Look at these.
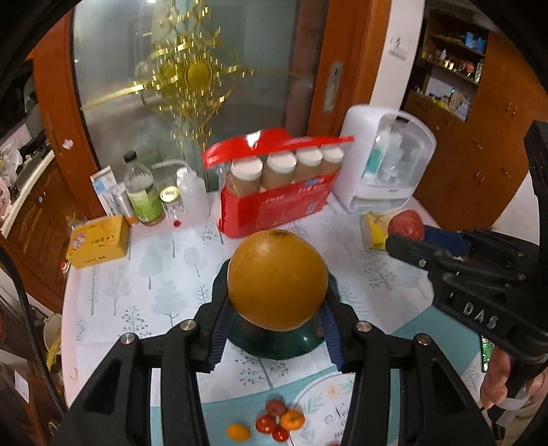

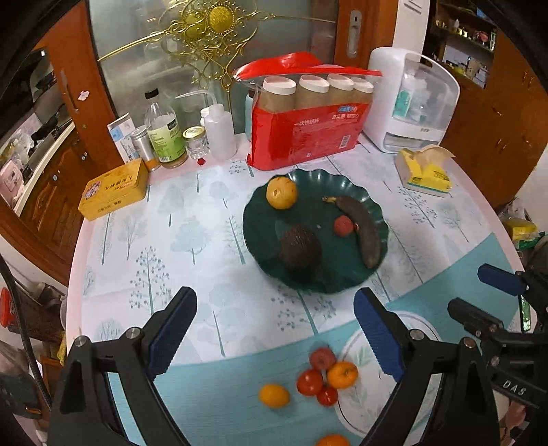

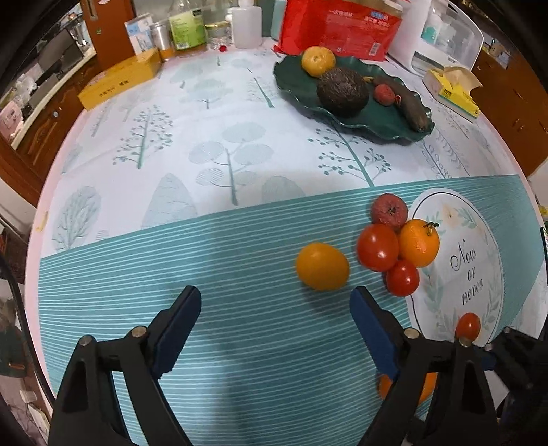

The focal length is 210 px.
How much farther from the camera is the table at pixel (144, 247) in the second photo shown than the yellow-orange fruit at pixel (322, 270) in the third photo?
20 cm
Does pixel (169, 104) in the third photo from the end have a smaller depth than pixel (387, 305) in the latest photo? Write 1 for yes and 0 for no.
0
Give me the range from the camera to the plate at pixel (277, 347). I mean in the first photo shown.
32 cm
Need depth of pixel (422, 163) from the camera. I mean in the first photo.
46 cm
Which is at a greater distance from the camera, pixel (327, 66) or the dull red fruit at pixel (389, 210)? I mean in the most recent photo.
Pixel (327, 66)
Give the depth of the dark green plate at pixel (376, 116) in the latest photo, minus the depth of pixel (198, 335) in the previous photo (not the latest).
-3 cm
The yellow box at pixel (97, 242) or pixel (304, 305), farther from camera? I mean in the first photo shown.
The yellow box at pixel (97, 242)
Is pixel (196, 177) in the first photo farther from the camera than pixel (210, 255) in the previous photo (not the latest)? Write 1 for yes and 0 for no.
1
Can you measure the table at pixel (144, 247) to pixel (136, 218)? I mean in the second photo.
8 cm
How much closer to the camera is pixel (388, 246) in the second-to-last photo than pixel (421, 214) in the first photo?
28 cm
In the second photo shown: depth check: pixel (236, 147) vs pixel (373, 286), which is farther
Pixel (236, 147)
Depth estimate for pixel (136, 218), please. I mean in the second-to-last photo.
36 cm
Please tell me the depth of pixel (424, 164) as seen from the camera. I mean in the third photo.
20 cm
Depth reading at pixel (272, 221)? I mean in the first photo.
47 cm
